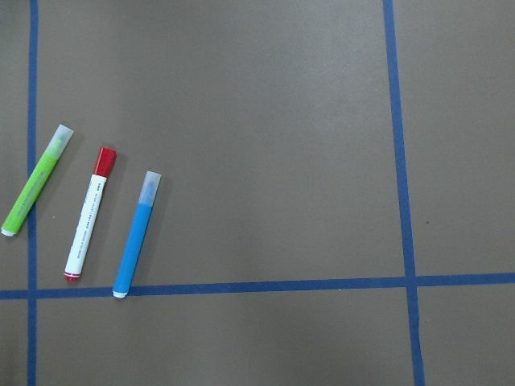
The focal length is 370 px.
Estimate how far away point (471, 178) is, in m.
0.369
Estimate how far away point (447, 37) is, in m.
0.385
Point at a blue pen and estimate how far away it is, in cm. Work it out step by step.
Pixel: (143, 209)
Endpoints: (118, 297), (154, 173)
Size in pixels = sqrt((154 - 118)^2 + (297 - 173)^2) = 129 px
Physical size ≈ 13.1 cm
Distance from the camera = focal length * physical size / size in pixels = 370 * 13.1 / 129 = 37.6 cm
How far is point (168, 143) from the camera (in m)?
0.402
